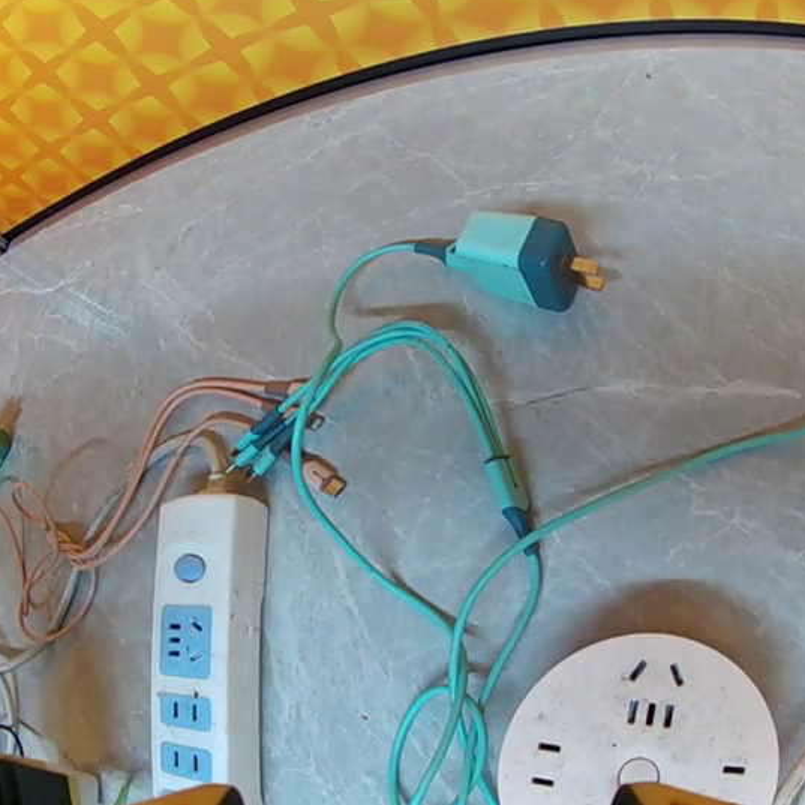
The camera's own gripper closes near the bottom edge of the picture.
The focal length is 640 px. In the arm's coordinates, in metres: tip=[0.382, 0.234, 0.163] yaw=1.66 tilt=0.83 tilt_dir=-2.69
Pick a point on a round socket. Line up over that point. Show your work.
Round socket: at (639, 733)
Spot straight below the gripper: (567, 719)
Error right in the image ≈ 0.025 m
Error up in the image ≈ -0.006 m
Image right, in the arm's axes = (cos(yaw), sin(yaw)) = (cos(1.66), sin(1.66)) = (-0.089, 0.996)
Image up, in the arm's axes = (-sin(yaw), cos(yaw)) = (-0.996, -0.089)
Move = error right · image right + error up · image up = 0.025 · (-0.089, 0.996) + (-0.006) · (-0.996, -0.089) = (0.004, 0.025) m
New position = tip + move = (0.382, 0.234) + (0.004, 0.025) = (0.386, 0.259) m
Distance to move = √(0.004² + 0.025²) = 0.025 m
Lined up before moving (within 0.02 m)? 0.025 ≥ 0.02, so no
